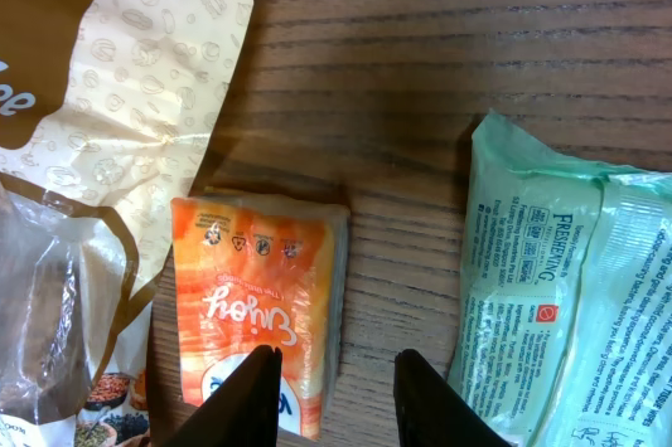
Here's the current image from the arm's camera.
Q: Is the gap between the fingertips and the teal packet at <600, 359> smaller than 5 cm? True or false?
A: False
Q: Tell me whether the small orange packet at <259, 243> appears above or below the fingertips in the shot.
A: Above
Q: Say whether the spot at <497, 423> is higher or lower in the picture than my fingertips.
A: Lower
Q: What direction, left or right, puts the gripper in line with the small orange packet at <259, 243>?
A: Left
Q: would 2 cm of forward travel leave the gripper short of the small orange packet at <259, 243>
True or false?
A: True
